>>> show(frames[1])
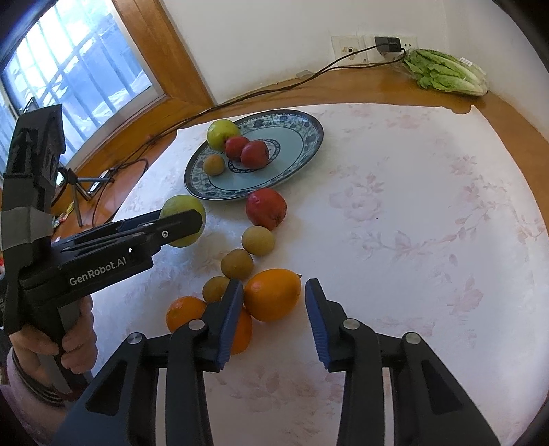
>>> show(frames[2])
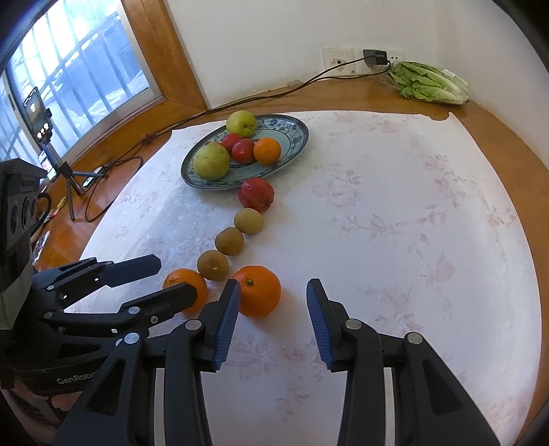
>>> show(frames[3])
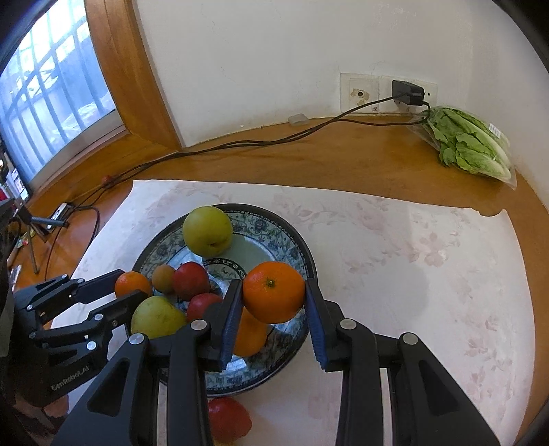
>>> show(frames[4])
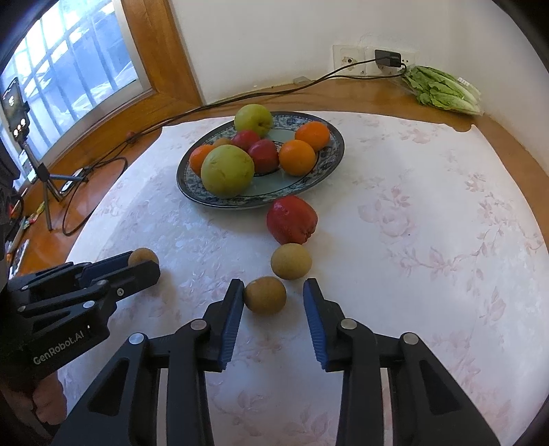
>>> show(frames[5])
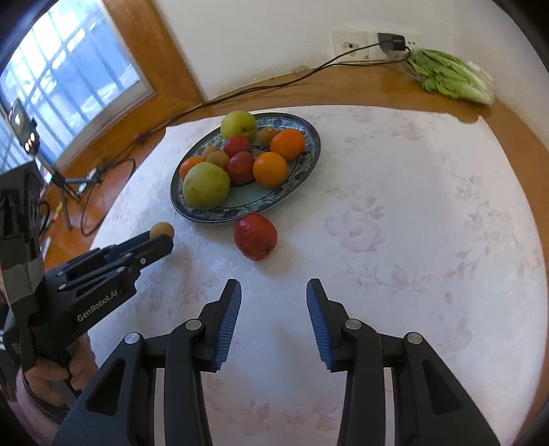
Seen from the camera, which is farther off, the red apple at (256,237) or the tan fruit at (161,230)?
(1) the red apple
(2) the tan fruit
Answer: (2)
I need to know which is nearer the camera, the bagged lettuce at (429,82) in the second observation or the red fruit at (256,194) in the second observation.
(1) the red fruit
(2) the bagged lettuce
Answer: (1)
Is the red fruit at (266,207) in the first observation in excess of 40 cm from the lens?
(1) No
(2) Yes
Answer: (1)
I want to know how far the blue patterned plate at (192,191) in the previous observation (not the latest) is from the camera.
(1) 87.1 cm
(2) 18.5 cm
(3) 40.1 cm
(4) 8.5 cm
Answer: (2)
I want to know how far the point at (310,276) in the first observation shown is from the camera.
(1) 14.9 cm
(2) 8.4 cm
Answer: (1)
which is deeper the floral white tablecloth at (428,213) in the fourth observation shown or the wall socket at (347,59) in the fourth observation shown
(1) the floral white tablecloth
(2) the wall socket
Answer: (2)
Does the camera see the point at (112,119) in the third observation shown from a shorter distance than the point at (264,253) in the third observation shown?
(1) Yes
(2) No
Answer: (2)
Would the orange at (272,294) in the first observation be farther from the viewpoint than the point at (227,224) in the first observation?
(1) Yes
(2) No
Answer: (2)
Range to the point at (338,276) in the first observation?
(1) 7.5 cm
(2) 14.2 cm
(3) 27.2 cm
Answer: (2)
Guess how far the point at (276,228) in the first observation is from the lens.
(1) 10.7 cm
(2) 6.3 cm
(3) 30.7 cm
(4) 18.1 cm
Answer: (4)
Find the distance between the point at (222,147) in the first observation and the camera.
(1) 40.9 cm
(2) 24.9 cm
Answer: (2)
